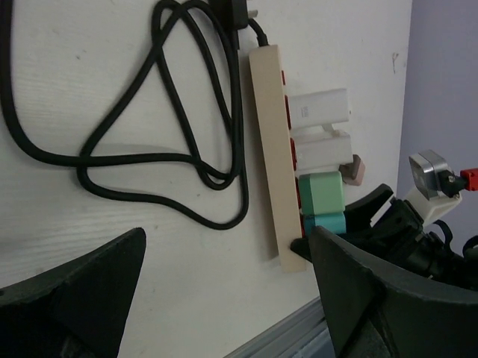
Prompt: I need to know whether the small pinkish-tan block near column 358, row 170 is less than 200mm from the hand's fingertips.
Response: Nope.

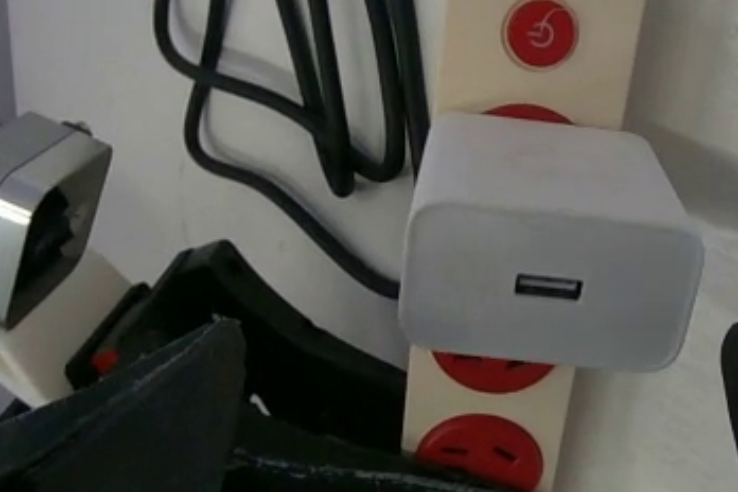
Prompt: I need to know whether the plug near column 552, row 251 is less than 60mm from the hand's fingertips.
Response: Yep.

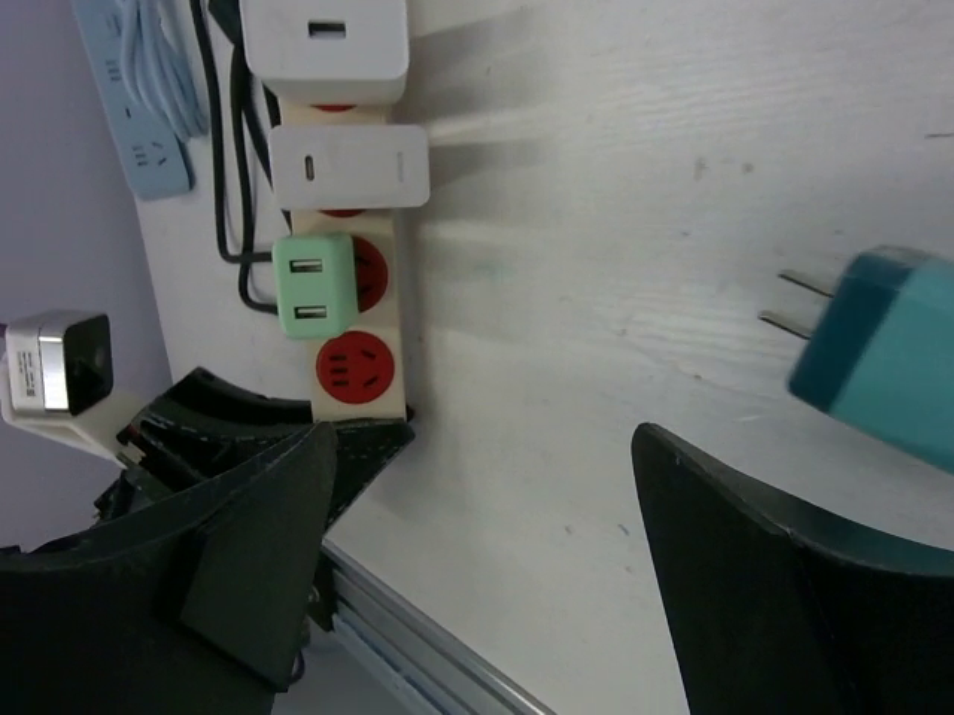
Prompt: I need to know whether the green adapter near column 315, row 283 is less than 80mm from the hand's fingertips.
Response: Nope.

